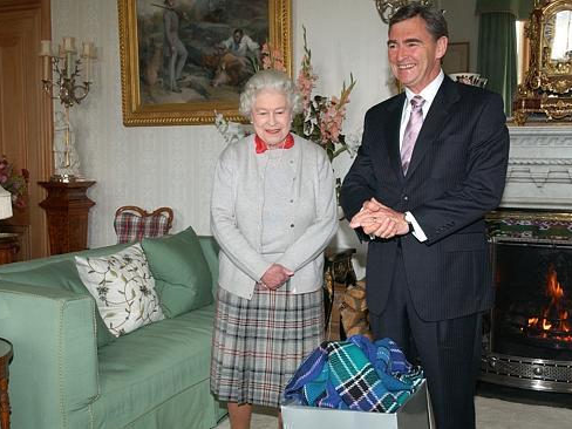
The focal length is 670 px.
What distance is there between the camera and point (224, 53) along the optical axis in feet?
15.0

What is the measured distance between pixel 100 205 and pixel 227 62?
61.0 inches

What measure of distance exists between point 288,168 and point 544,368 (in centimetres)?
218

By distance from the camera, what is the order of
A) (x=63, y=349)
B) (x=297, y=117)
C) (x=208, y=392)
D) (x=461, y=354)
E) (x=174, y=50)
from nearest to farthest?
(x=461, y=354), (x=63, y=349), (x=208, y=392), (x=297, y=117), (x=174, y=50)

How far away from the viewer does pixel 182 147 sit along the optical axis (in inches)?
191

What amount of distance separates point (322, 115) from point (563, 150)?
4.36 ft

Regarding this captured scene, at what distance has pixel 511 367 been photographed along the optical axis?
3.77 meters

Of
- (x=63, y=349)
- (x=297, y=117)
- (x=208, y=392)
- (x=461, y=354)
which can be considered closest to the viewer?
(x=461, y=354)

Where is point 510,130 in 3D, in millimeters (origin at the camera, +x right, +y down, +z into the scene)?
(1254, -468, 3728)

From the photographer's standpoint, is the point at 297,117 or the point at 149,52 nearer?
the point at 297,117

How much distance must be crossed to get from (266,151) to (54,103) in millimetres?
3450

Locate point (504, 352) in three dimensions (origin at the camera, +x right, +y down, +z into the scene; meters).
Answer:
(1.30, 0.82, 3.96)

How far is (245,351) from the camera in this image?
240cm

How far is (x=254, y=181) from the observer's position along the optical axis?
2.37 metres

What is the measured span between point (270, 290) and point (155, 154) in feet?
9.35

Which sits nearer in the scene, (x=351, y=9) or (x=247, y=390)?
(x=247, y=390)

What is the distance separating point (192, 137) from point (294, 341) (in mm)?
2718

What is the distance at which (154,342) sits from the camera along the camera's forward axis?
116 inches

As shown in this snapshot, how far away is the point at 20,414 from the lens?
2368 mm

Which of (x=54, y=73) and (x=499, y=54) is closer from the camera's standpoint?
(x=499, y=54)

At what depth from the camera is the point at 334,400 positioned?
1.20 meters

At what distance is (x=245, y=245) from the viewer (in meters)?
2.33

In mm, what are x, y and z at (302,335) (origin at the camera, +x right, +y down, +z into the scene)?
(61, 431, 2386)
